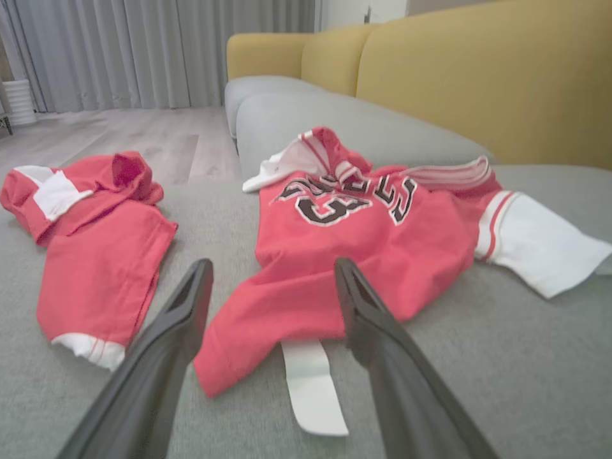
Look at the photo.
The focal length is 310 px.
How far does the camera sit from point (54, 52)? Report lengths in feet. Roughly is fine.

9 ft

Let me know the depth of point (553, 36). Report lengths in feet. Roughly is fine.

2 ft

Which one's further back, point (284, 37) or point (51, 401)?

point (284, 37)

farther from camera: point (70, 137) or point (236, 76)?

point (236, 76)

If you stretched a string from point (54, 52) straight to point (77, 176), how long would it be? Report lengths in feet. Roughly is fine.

12 ft

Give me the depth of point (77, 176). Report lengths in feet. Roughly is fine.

1 ft

